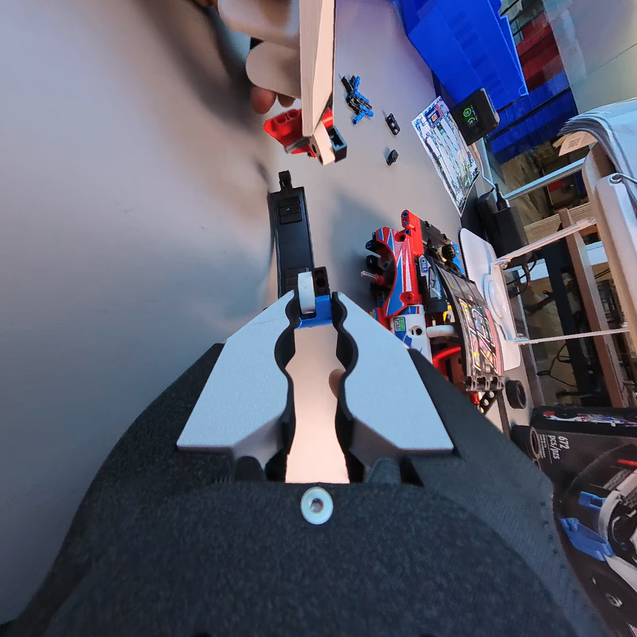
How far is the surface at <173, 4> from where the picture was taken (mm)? 168 millimetres
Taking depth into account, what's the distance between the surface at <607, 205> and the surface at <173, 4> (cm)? 45.6 centimetres
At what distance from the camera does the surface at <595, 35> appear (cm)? 307.6 centimetres
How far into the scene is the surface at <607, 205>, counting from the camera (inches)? 12.2 inches
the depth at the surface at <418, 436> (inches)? 2.6 inches
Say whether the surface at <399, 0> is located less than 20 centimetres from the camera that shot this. no
